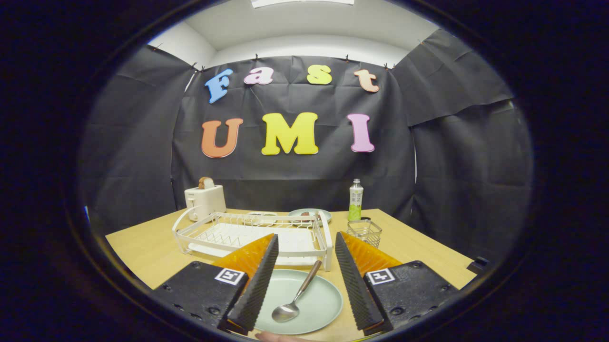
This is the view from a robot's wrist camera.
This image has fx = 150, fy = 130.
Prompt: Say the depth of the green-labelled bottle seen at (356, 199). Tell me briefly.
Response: About 619mm.

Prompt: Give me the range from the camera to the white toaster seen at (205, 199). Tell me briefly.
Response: Somewhere near 526mm.

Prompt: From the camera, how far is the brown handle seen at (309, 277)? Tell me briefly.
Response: 225mm, roughly.

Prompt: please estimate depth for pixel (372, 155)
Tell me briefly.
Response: I'd say 929mm.

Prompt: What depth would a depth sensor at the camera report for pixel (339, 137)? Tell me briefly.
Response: Approximately 918mm.

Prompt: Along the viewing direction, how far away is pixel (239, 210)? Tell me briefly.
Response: It's roughly 786mm from the lens.

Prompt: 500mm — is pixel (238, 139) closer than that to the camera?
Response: No.

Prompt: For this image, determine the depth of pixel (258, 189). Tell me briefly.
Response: The camera is 887mm from pixel (258, 189).

